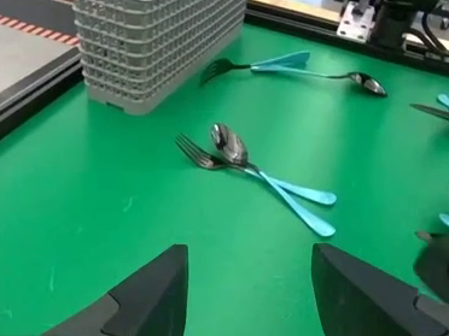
Given that the dark fork at (205, 159) won't move, must the blue fork handle at (324, 229) go left or right to reach it?
left

Would the gripper's fingertips be past the dark fork at (205, 159) after a 200 millimetres push forward? (Y/N)
N

Should the dark fork at (205, 159) go down or up in the frame in order to reach the blue fork handle at (324, 229)?
down

